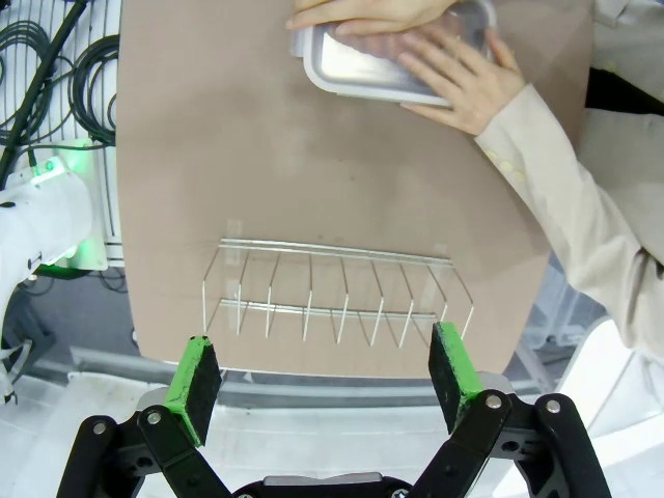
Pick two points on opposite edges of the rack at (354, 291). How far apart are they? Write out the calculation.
Real size ≈ 38.1 cm
Edge pixels: (202, 285), (473, 304)
Size in the image = √((473 − 202)² + (304 − 285)²) = 272 px
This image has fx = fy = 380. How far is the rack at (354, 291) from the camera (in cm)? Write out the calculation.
Distance = focal length × real size ÷ size in the image = 380 × 38.1 ÷ 272 = 53.2 cm
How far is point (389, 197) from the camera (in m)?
0.449
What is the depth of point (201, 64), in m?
0.371
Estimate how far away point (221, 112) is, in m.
0.396
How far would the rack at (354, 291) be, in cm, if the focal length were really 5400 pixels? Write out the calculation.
Distance = focal length × real size ÷ size in the image = 5400 × 38.1 ÷ 272 = 756.4 cm
